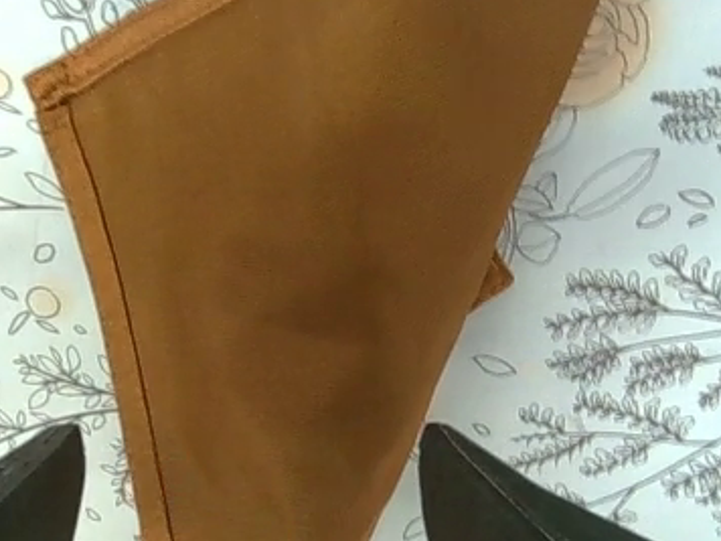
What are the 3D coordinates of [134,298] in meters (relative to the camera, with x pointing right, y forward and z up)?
(-0.051, 0.175, -0.006)

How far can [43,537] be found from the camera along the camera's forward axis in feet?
0.38

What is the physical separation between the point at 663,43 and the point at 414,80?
0.05 metres

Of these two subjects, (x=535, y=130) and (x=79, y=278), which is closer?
(x=535, y=130)

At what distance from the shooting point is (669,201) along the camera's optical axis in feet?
0.58

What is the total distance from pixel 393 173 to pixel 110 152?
62 mm

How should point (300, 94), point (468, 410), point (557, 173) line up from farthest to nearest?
point (468, 410) → point (557, 173) → point (300, 94)

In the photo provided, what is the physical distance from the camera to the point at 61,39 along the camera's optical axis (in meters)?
0.17

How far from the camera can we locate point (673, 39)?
0.17m

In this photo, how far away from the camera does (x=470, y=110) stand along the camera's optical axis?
0.15 metres

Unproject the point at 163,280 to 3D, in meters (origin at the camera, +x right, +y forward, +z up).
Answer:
(-0.043, 0.172, -0.002)

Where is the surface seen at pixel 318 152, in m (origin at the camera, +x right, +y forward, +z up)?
(-0.008, 0.158, 0.023)

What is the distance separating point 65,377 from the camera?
0.672 feet

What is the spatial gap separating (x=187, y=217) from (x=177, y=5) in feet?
0.14

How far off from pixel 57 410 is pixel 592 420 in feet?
0.45

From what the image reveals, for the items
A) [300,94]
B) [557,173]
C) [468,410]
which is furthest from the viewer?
[468,410]

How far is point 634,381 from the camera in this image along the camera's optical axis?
0.19 m

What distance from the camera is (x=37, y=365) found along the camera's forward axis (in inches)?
8.04

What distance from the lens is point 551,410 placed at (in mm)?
195

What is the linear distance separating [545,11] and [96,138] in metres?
0.09

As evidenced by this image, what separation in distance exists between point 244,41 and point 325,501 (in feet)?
0.32

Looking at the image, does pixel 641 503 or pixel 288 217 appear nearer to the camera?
pixel 288 217

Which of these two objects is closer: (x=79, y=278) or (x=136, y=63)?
(x=136, y=63)
